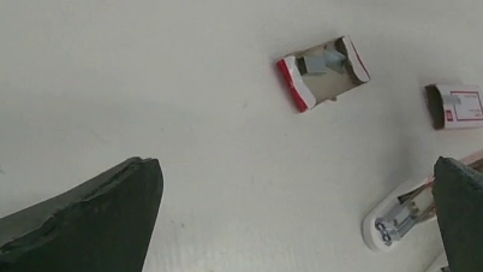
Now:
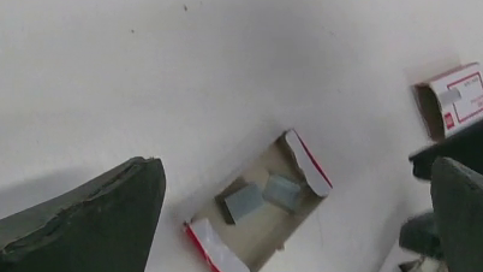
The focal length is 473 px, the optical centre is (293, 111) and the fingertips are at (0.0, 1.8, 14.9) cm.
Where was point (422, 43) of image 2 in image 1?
[434, 62]
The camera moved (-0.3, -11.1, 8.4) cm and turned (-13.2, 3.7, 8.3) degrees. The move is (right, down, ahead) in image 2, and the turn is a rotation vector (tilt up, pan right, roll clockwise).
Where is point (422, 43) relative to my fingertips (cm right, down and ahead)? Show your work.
Same point in image 1: (434, 62)
Lens distortion: small
Corrected for the turn = (434, 62) rotated by (13.2, -3.7, -8.3) degrees = (391, -70)
Parallax in y = -70 - 43 = -113 px
Pixels from centre = -70 - 111 = -181 px
Depth = (focal length * move down - pixels from centre * move ahead) / parallax = (473 * (-11.1) - (-181) * 8.4) / (-113) = (-5250.3 - (-1520.4)) / (-113) = -3729.9 / (-113) = 33.0 cm
Right of the camera = (x - centre x) * depth / focal length = (422 - 293) * 33.0 / 473 = 9.0 cm
Down from the camera = (y - centre y) * depth / focal length = (43 - 111) * 33.0 / 473 = -4.7 cm
From the fingertips = (right, down, depth) - fingertips = (9.0, -4.7, 33.0) - (0.0, 1.8, 14.9) = (9.0, -6.5, 18.1) cm
Would closing now pinch that exact spot? no
